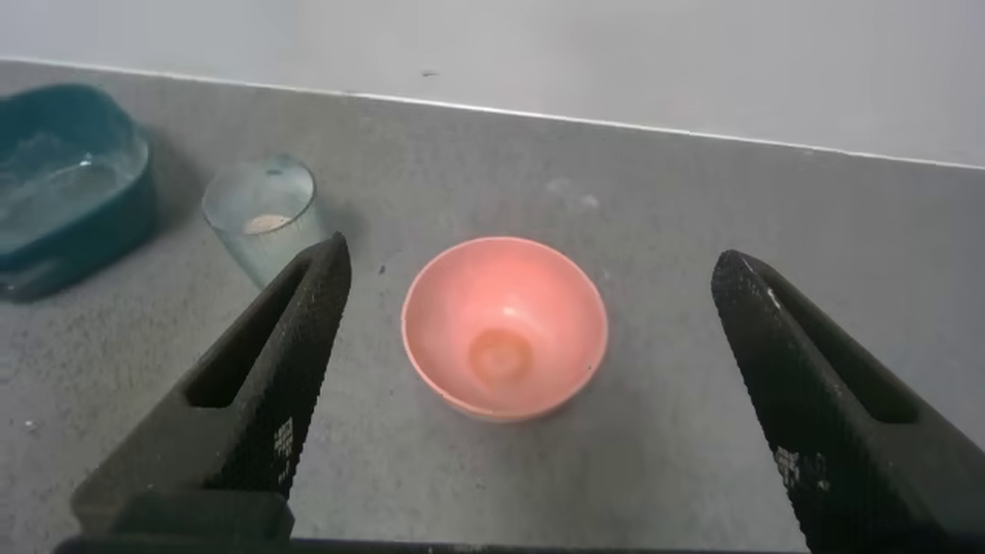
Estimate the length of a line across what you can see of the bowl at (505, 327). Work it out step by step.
True size ≈ 14.8 cm
Edges: (402, 328), (607, 328)
Size in the image = 607 − 402 = 205 px
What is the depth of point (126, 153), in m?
0.49
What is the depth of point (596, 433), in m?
0.39
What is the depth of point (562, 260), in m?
0.39
